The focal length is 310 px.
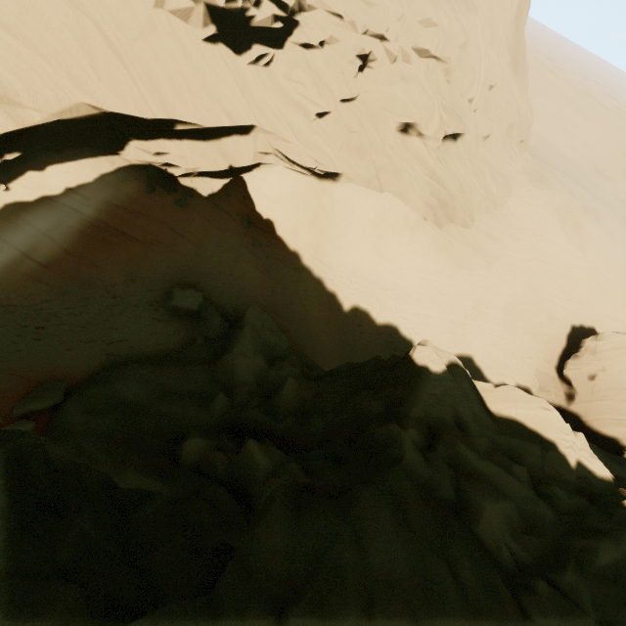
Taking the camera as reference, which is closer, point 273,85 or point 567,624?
point 567,624

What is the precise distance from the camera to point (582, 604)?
18.4ft

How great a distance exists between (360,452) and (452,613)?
4010 millimetres

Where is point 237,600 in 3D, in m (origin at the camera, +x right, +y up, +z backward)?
(-0.84, -3.18, -3.46)

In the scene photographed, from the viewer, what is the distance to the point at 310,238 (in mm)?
22062

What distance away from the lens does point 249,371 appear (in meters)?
12.7

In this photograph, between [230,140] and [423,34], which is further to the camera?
[423,34]

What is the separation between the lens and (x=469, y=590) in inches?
178

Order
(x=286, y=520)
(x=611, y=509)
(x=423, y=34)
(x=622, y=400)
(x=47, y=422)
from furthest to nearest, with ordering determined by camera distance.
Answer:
1. (x=622, y=400)
2. (x=423, y=34)
3. (x=47, y=422)
4. (x=611, y=509)
5. (x=286, y=520)

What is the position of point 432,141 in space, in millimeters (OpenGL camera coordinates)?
(9259, 13265, -24188)

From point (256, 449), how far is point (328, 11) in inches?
868

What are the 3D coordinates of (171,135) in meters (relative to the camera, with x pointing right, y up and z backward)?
(-7.09, 8.90, -15.70)

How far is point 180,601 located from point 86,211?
616 inches

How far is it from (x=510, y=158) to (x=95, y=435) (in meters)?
39.9

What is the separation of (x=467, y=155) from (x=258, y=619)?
1291 inches

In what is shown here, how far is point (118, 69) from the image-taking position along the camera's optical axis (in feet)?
40.1

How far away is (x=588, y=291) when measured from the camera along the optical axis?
3156cm

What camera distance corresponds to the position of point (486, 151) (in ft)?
98.1

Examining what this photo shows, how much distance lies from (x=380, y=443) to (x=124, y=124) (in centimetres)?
1656

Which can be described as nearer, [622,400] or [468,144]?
[622,400]

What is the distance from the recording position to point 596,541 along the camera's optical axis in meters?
5.95

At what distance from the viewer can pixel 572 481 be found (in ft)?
26.7

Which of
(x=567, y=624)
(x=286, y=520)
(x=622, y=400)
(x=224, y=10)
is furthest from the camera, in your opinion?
(x=622, y=400)
